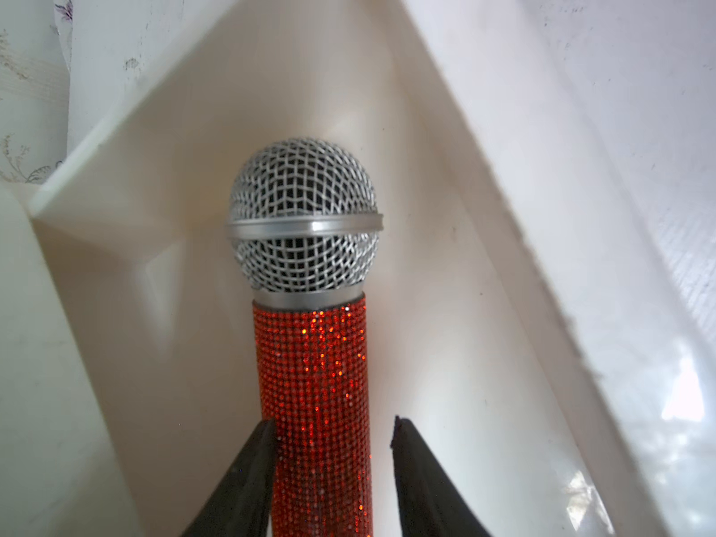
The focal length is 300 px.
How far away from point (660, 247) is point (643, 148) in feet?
0.152

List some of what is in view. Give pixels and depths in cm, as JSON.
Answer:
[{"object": "microphone", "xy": [309, 326], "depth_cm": 8.2}]

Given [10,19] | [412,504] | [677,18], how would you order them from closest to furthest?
[412,504], [677,18], [10,19]

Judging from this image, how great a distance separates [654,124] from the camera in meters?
0.154

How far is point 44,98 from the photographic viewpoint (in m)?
0.298

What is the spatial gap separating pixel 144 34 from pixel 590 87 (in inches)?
13.26

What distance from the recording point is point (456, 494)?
2.64 inches

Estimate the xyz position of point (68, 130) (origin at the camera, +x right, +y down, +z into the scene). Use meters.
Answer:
(-0.318, -0.142, 0.307)

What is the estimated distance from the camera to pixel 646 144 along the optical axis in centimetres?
15.5

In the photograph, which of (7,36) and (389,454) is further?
(7,36)

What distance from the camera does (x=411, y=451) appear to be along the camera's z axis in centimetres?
8.0

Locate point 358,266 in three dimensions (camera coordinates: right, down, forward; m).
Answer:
(0.000, -0.001, 0.085)

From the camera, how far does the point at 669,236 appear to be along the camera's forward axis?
15.8 centimetres

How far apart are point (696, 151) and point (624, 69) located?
0.160 feet

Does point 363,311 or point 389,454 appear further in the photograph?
point 389,454

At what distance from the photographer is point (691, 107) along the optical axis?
14.9 centimetres

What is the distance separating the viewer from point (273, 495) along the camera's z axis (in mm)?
92

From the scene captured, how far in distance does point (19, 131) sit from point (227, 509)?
1.436 ft
